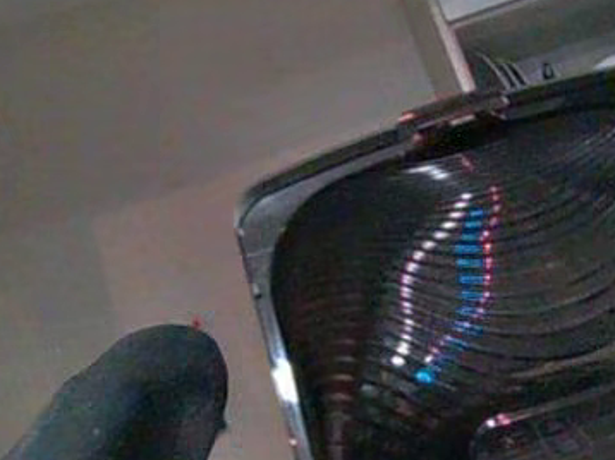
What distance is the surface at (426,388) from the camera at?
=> Maybe 561 millimeters.
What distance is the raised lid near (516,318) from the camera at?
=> Maybe 575 millimeters.
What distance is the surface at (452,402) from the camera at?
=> Maybe 554 millimeters.
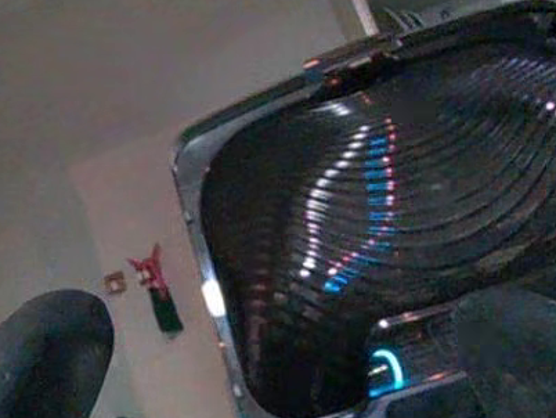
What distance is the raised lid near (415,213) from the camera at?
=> Maybe 568 millimeters.
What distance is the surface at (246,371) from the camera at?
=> Maybe 547 millimeters.
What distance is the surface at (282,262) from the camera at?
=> Maybe 570 millimeters.
